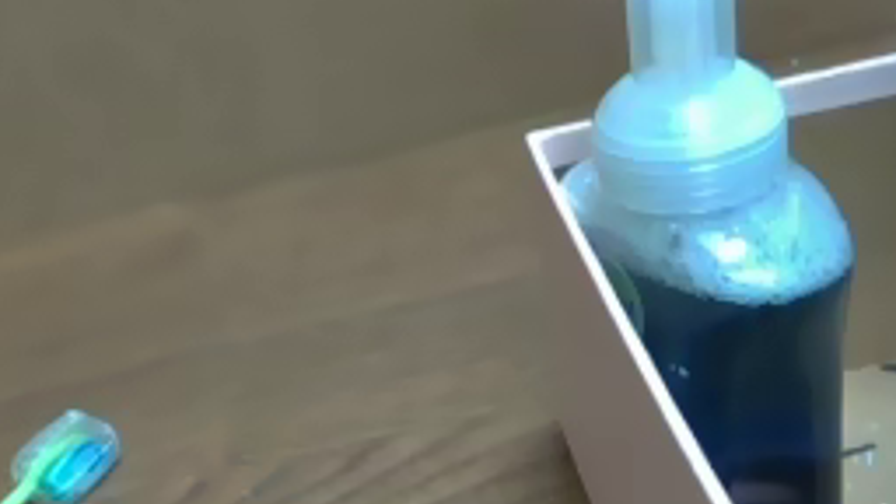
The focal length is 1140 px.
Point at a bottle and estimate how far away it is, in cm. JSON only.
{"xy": [712, 229], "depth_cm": 24.7}
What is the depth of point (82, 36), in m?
0.548
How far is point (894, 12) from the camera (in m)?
0.577
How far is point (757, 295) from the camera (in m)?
0.245
